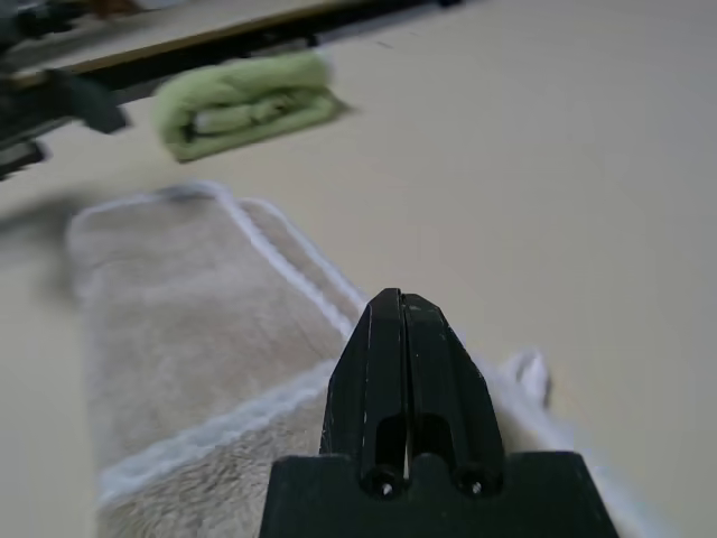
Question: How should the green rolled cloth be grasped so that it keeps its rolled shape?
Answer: Gently, around the whole roll.

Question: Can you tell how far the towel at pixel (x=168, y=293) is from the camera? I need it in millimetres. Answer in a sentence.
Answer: It's 259 mm away.

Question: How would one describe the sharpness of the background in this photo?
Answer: It is noticeably blurry.

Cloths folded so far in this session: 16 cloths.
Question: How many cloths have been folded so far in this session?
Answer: A total of 16 cloths have been folded so far.

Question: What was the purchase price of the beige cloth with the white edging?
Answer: The photo cannot tell its price.

